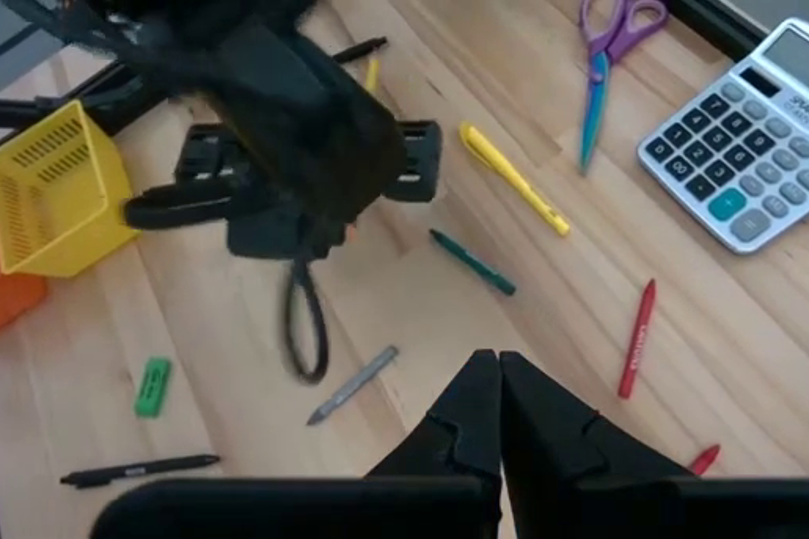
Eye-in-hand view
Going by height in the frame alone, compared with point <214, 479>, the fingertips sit higher.
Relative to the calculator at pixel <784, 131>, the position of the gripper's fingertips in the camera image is lower.
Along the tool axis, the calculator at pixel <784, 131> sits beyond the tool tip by 278 millimetres.
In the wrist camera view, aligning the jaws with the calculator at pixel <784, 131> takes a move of 225 millimetres to the right and 31 millimetres up.
